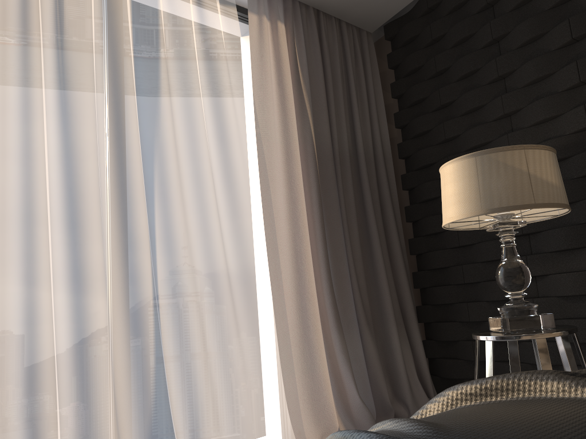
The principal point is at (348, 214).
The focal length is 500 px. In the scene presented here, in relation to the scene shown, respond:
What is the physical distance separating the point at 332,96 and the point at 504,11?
3.36 ft

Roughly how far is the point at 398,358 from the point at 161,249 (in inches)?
52.6

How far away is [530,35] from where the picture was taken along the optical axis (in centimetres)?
236

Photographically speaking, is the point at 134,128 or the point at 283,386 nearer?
the point at 134,128

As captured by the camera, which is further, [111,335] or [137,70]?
[137,70]

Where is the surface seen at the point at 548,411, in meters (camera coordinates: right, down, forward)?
(0.23, 0.23, 0.58)

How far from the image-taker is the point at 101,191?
2.02 meters

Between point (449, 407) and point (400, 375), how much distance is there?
1.97 metres

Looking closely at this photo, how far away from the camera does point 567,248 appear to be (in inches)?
86.0

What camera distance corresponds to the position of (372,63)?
10.9ft

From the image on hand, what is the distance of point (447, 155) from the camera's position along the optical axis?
2.83m

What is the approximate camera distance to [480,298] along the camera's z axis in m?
2.61

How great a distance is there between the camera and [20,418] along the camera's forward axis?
66.3 inches

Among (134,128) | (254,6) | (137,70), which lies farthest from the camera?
(254,6)

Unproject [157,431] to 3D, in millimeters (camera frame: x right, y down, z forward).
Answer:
(-734, 834, 1930)

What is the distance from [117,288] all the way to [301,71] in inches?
59.3

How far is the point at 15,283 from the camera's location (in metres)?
1.73

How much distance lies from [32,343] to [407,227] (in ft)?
6.83

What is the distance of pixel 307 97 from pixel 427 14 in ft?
2.99

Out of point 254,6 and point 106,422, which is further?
point 254,6

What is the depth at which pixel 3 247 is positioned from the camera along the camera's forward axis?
1.72m

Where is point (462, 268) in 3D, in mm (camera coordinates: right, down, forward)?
(604, 287, 2676)

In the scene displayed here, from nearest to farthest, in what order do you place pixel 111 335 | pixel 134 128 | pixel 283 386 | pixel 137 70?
1. pixel 111 335
2. pixel 134 128
3. pixel 137 70
4. pixel 283 386
